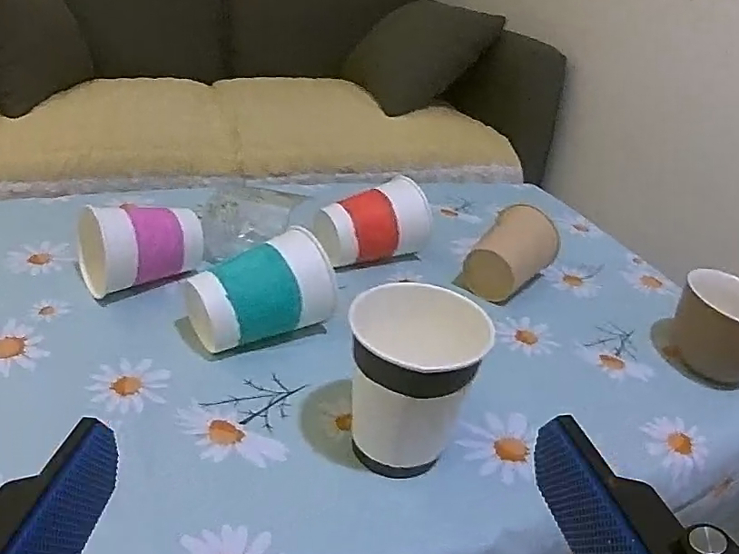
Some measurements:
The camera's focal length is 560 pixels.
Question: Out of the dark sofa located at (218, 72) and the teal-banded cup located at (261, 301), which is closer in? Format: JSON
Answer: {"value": "teal-banded cup"}

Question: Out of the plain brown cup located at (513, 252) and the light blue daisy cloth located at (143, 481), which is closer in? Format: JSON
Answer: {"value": "light blue daisy cloth"}

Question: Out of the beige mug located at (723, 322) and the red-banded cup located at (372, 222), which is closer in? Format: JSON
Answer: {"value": "beige mug"}

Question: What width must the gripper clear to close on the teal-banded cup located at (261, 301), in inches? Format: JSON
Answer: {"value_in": 2.5}

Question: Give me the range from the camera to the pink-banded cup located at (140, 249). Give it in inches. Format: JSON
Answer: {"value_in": 16.0}

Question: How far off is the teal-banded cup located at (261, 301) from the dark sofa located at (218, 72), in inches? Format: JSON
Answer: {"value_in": 44.5}

